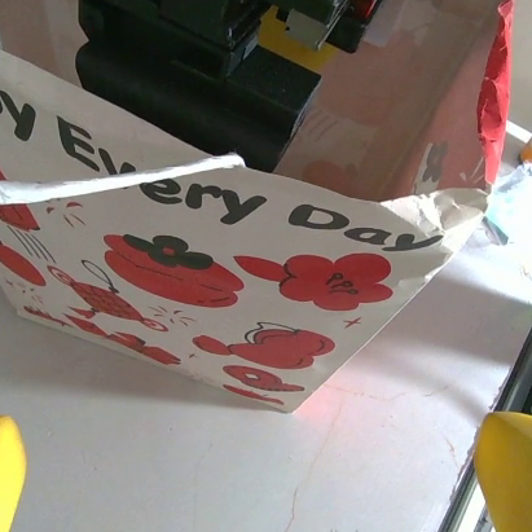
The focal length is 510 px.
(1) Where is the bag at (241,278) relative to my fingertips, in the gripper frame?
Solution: 0.1 in left, then 0.9 in down, then 4.1 in forward
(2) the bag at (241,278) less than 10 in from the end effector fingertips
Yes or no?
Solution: yes
